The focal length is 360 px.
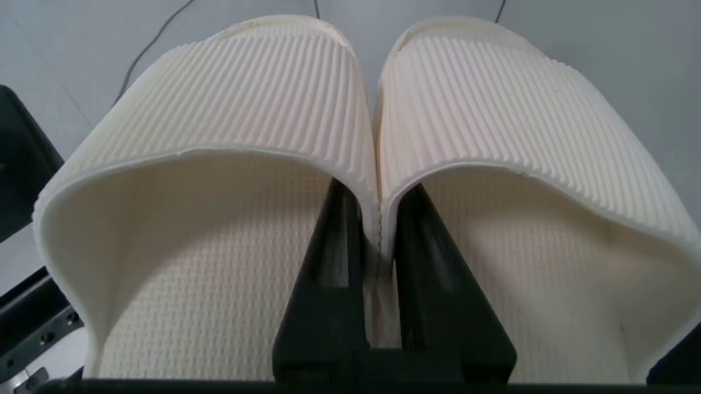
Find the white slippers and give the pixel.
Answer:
(219, 164)

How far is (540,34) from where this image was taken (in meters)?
0.38
